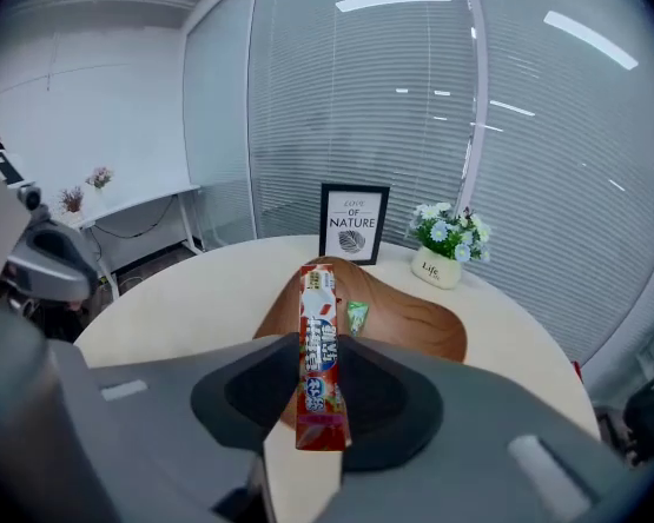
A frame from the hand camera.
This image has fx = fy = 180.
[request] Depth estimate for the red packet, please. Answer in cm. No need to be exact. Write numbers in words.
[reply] ten centimetres
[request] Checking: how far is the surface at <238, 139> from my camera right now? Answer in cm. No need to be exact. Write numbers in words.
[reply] eighty-eight centimetres
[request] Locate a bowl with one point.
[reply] <422, 329>
